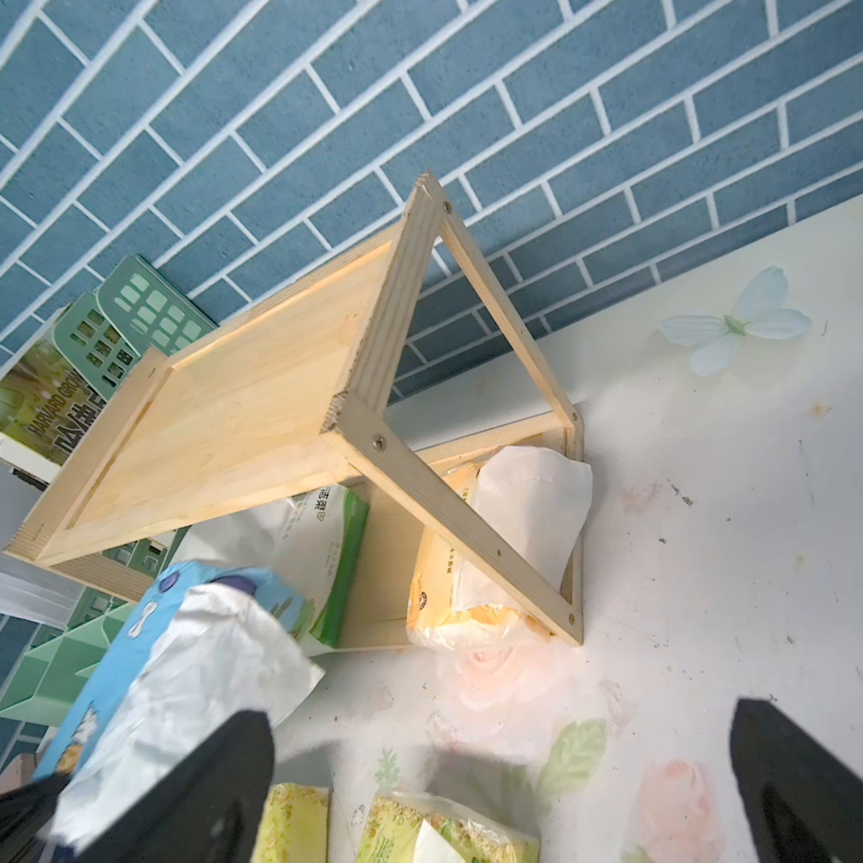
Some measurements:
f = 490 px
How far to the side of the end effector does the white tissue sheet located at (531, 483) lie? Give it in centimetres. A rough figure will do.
3 right

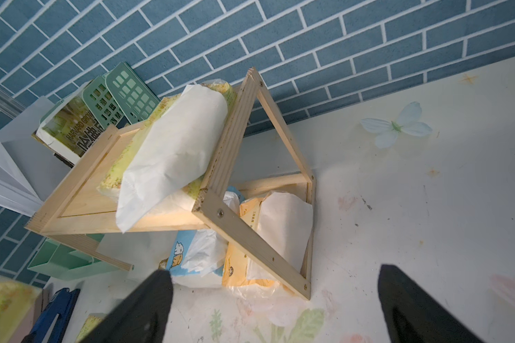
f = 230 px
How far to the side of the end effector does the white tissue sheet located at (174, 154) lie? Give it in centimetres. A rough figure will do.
7 left

